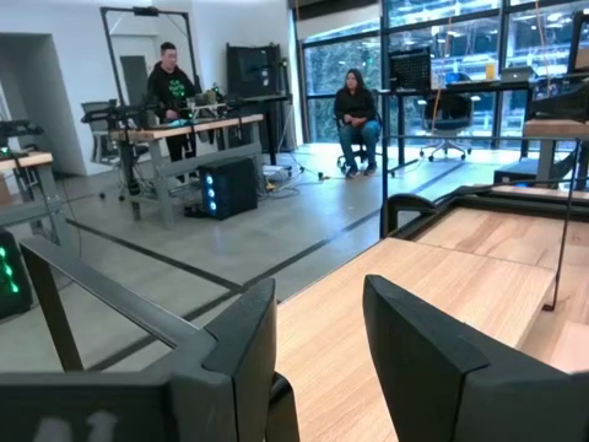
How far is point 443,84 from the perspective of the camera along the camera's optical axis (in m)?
3.999

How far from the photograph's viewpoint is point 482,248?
588mm

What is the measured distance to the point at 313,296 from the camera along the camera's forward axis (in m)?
0.410

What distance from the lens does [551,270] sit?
416 mm

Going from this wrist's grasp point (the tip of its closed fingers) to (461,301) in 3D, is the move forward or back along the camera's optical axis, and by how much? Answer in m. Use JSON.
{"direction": "forward", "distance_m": 0.266}

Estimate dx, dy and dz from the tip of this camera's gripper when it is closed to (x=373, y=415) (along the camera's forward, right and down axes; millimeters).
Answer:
(156, 46, 110)

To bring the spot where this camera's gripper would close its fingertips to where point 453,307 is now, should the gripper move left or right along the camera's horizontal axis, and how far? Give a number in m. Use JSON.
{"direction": "right", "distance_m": 0.138}

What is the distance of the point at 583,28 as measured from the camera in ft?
10.029

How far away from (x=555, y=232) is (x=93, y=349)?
1.880 metres

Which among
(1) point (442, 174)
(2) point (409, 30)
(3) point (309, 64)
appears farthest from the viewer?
(3) point (309, 64)

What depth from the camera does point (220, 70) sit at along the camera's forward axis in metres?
4.699

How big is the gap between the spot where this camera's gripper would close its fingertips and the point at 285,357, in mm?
236

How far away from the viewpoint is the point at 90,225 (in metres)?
3.619

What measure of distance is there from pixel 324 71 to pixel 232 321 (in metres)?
5.542

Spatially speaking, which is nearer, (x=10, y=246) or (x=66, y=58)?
(x=10, y=246)

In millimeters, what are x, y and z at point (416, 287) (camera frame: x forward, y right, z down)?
(403, 123, 67)

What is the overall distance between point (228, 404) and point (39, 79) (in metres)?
6.364

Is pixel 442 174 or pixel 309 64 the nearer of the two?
pixel 442 174

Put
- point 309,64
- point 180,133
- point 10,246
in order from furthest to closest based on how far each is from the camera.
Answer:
point 309,64 > point 180,133 > point 10,246

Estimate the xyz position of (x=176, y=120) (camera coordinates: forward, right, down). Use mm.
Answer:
(3328, -1003, -844)

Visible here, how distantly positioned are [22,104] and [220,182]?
3.905m

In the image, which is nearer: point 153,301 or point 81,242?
point 153,301

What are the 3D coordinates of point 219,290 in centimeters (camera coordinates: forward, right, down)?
(226.9, -43.6, 39.9)

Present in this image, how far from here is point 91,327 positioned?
1.980m

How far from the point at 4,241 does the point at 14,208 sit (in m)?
0.243

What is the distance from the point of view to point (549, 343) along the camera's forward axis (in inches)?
14.88

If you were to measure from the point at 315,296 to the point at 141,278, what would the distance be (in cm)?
232.5
